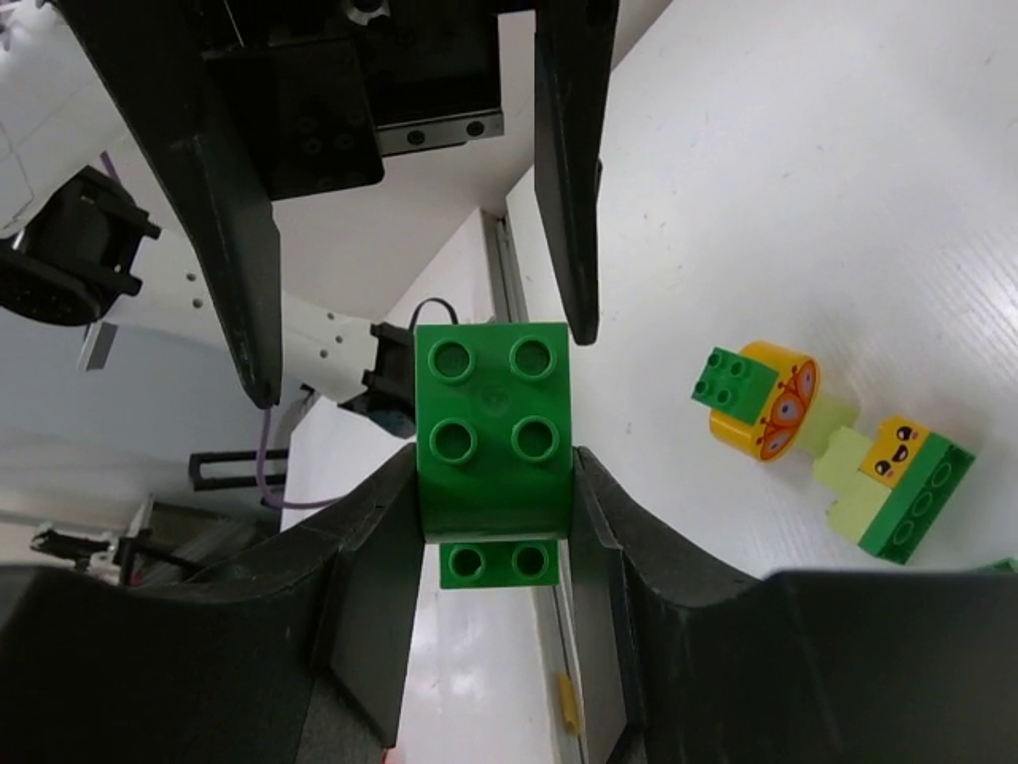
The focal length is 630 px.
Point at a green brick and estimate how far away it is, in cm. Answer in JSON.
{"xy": [493, 381], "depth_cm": 12.8}
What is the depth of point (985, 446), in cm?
29.1
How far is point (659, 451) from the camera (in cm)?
44.7
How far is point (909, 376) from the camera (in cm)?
32.8
